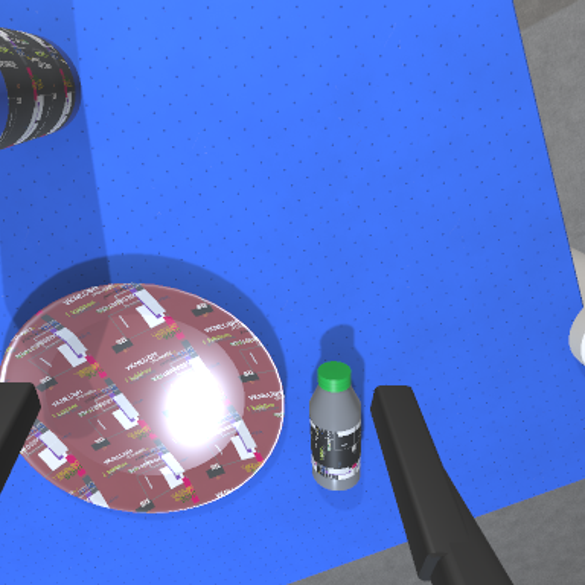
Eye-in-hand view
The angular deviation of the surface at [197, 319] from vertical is 67°.
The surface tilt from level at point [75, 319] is 23°.
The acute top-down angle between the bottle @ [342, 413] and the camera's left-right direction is 87°.
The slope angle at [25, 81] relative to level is 90°.
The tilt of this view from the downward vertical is 26°.
